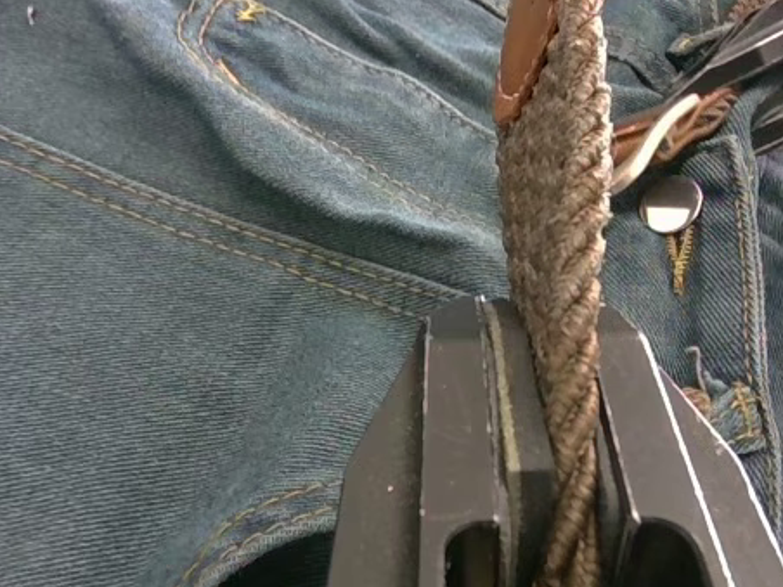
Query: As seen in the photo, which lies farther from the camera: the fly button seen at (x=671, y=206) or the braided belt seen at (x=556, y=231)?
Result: The more distant is the fly button.
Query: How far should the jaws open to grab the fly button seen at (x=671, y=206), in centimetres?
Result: I'd put it at 1.8 cm.
